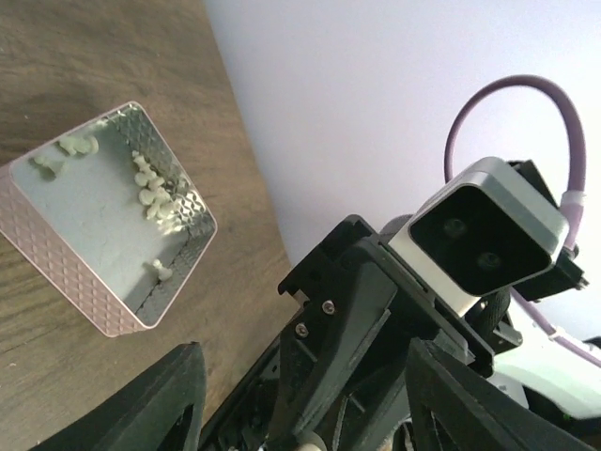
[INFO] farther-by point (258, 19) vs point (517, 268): 568 millimeters
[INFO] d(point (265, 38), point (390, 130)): 300 millimeters
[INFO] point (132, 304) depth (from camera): 370 millimeters
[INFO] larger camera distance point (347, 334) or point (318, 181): point (318, 181)
